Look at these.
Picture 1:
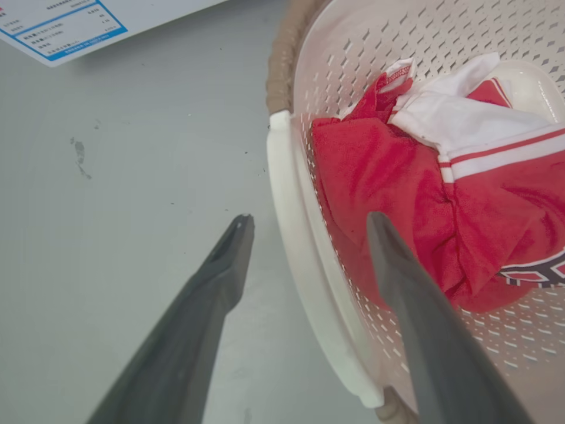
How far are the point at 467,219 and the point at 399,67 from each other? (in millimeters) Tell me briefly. Roughly 126 millimetres in a straight line.
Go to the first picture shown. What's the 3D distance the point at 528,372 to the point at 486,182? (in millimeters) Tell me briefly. Straight line: 123 millimetres.
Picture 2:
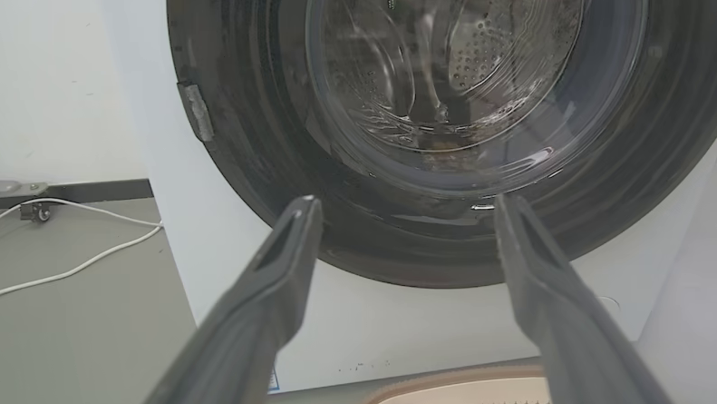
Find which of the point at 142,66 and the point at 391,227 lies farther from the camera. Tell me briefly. I'd go with the point at 391,227.
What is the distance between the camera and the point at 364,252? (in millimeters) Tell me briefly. 470 millimetres.
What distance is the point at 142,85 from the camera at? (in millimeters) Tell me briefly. Somewhere near 398 millimetres.
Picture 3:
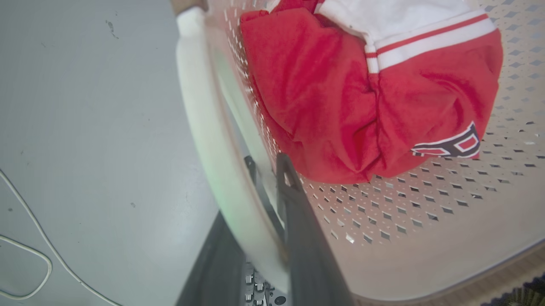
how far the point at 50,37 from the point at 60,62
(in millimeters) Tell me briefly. The distance is about 61 millimetres.
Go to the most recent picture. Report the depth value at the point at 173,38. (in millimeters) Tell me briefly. Looks like 400 millimetres.
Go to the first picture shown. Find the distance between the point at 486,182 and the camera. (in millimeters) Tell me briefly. It's roughly 182 millimetres from the lens.
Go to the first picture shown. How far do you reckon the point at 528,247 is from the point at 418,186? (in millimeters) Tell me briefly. approx 82 millimetres
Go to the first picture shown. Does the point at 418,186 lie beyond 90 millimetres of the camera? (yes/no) Yes
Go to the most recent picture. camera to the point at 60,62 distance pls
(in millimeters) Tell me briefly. The point at 60,62 sits about 413 millimetres away.
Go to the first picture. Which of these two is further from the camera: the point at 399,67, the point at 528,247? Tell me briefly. That would be the point at 399,67.
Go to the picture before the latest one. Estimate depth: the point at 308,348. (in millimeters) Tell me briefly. The depth is 596 millimetres.
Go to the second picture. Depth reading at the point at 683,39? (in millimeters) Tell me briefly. Approximately 357 millimetres.
